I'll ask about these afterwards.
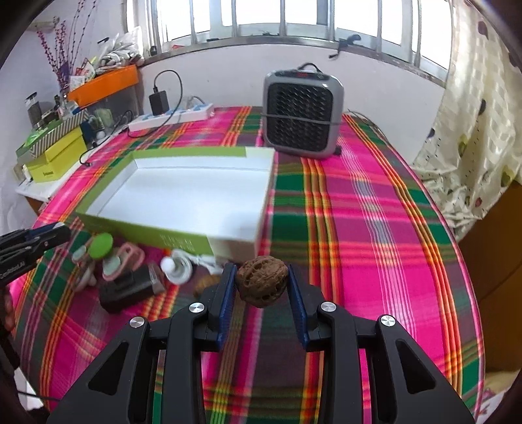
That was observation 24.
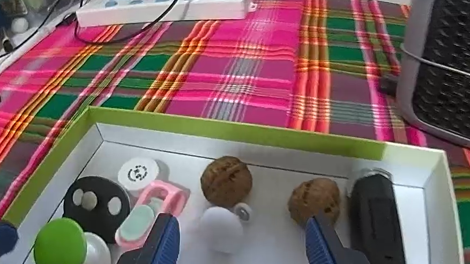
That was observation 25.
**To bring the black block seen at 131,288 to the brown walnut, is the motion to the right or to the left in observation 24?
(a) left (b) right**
b

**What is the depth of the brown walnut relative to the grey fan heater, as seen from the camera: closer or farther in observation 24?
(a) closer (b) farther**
a

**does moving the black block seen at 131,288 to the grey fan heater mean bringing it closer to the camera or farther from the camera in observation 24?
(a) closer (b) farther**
b

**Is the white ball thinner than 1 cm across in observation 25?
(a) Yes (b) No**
b

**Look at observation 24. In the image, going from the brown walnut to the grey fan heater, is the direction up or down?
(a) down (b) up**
b

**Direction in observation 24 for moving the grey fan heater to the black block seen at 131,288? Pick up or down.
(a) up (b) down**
b

